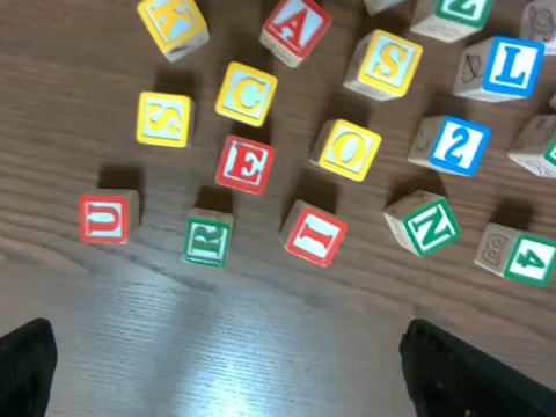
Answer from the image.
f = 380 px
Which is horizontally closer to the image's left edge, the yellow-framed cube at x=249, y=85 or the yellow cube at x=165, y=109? the yellow cube
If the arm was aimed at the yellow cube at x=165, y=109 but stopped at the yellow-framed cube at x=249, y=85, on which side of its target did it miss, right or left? right
